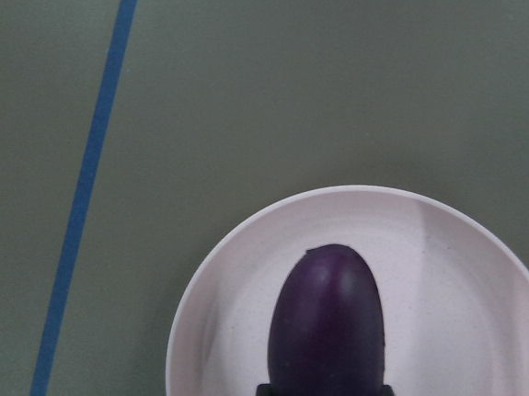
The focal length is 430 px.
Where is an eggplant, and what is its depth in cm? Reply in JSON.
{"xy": [326, 345], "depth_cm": 14.1}
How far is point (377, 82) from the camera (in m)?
0.25
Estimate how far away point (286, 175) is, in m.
0.25
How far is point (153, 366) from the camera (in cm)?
25.4
